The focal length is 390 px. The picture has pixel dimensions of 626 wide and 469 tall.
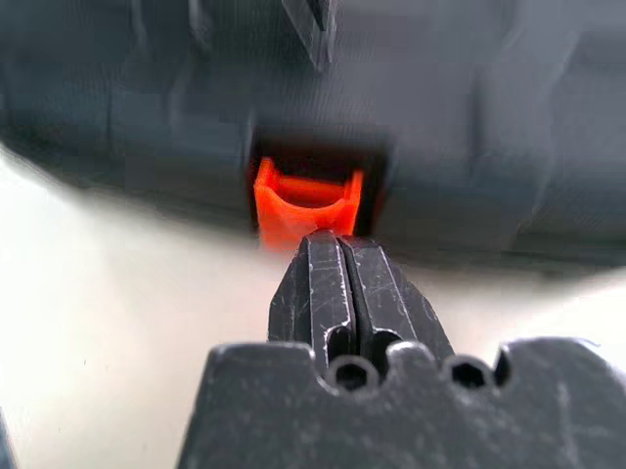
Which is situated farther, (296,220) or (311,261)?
(296,220)

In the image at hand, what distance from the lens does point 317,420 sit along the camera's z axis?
45 millimetres

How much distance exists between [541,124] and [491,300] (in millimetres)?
73

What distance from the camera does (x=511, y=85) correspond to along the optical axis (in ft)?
0.345

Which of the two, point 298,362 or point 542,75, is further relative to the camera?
point 542,75

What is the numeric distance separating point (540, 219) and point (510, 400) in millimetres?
68

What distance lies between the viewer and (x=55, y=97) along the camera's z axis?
11.0 centimetres

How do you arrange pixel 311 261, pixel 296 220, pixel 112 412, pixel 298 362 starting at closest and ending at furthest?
pixel 298 362, pixel 311 261, pixel 296 220, pixel 112 412

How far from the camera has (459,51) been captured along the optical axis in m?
0.110

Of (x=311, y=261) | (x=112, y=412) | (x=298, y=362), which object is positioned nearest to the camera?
(x=298, y=362)

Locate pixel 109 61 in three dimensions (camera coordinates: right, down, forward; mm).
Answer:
(-58, -49, 111)

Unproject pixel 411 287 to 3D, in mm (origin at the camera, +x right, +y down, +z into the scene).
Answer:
(19, 10, 73)

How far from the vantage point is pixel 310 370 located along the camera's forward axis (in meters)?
0.050

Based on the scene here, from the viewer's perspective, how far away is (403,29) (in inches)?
4.44

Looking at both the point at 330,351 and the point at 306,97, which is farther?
the point at 306,97

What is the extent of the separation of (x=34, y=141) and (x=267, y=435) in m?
0.121

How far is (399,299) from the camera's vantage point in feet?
0.225

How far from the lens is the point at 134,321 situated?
5.84 inches

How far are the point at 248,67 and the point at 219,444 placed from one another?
9.6 cm

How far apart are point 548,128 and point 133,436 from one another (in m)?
0.159

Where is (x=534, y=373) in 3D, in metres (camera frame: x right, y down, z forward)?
(0.029, 0.018, 0.049)

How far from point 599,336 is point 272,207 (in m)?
0.134

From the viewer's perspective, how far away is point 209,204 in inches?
4.62
